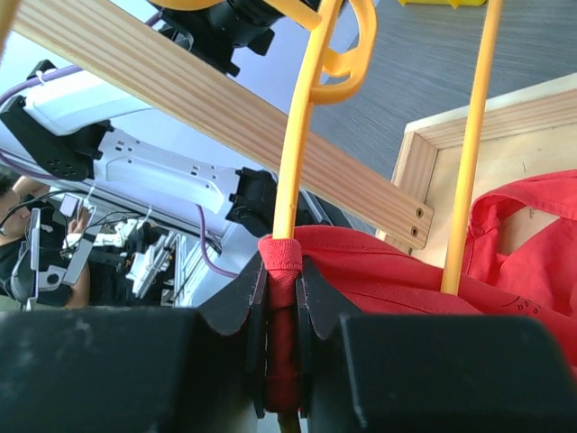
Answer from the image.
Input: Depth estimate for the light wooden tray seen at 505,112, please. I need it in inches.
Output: 13 inches
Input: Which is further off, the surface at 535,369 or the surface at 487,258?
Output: the surface at 487,258
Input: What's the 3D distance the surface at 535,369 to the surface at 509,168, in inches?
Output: 15 inches
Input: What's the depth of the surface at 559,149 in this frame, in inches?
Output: 12 inches
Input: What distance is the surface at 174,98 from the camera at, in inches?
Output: 10 inches
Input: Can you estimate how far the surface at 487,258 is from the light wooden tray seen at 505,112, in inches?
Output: 5 inches
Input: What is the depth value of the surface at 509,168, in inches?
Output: 13 inches
